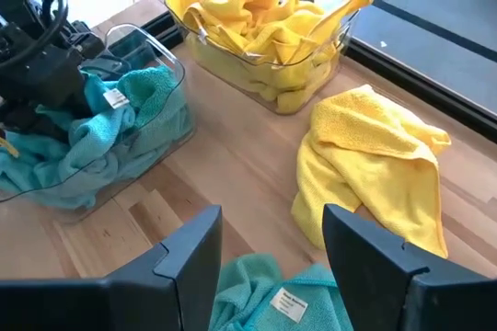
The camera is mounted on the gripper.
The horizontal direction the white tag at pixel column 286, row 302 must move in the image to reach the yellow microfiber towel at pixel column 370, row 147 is right.
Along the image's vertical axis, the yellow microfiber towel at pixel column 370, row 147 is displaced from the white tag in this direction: up.
